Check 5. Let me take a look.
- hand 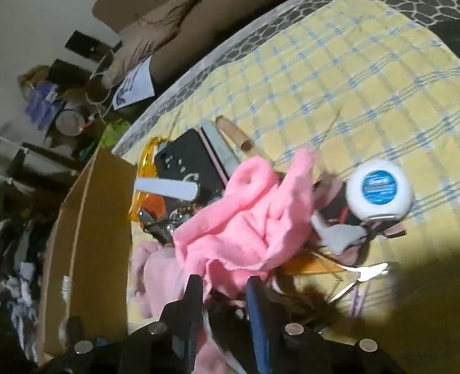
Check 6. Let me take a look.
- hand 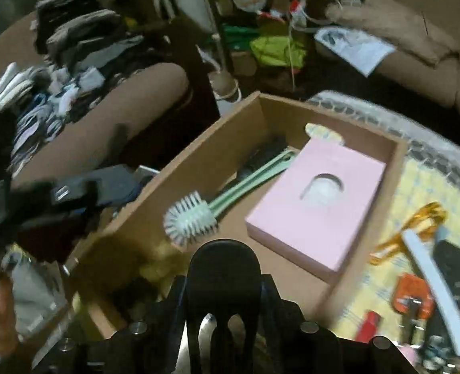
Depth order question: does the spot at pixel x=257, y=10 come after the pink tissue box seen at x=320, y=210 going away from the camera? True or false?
true
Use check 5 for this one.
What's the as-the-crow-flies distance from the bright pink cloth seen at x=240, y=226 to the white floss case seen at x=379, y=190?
9.6 cm
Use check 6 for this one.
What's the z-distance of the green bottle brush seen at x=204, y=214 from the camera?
29.5 cm
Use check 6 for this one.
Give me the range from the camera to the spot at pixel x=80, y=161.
61.3 cm
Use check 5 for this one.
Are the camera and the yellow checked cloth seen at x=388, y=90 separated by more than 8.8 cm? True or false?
true
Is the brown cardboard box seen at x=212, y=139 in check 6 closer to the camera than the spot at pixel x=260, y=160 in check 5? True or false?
false
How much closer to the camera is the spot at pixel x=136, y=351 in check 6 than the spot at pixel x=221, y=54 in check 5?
38.1 cm
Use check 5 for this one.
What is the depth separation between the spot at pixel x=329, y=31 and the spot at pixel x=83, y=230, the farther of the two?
4.2 cm
